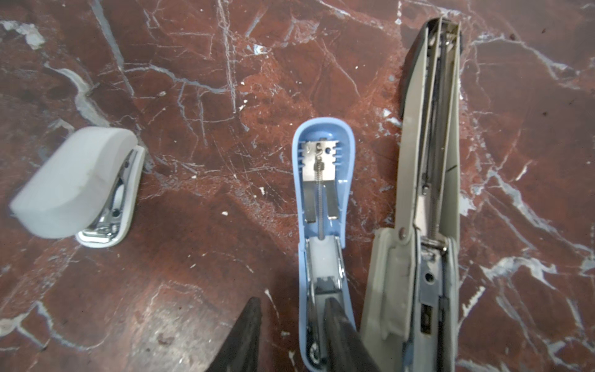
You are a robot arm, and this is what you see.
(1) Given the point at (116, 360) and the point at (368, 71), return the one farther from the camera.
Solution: The point at (368, 71).
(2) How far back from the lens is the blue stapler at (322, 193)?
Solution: 10.5 centimetres.
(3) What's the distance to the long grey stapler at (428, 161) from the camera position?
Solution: 11.1 centimetres.
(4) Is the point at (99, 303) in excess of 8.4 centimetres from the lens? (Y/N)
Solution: Y.
